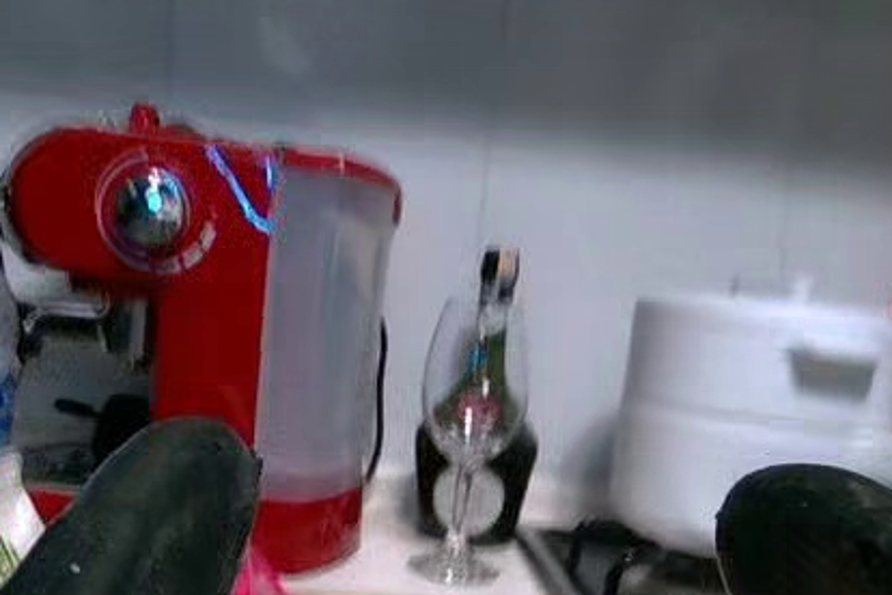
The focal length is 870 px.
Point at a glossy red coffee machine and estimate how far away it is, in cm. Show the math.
Location: (255, 246)
Opposite edges: (153, 376), (397, 184)
Span in pixels = sqrt((397 - 153)**2 + (376 - 184)**2) = 310 px
Physical span ~ 20.9 cm
Distance = focal length * physical span / span in pixels = 870 * 20.9 / 310 = 58.7 cm
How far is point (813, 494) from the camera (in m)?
0.086
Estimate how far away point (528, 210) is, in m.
0.787
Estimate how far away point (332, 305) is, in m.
0.570
